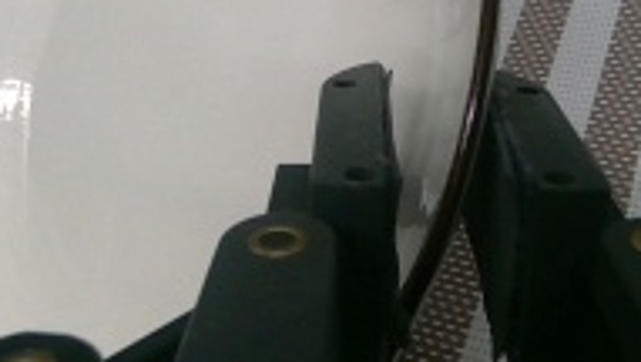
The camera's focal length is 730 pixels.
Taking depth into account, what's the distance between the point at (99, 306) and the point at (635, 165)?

around 11.3 cm

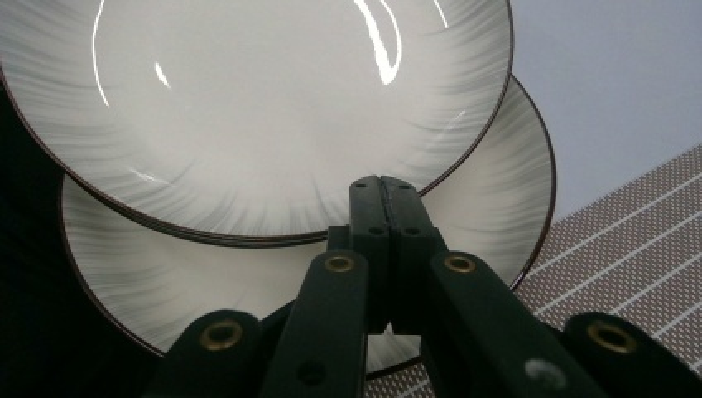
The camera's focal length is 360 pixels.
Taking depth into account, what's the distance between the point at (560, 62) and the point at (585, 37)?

around 3.5 cm

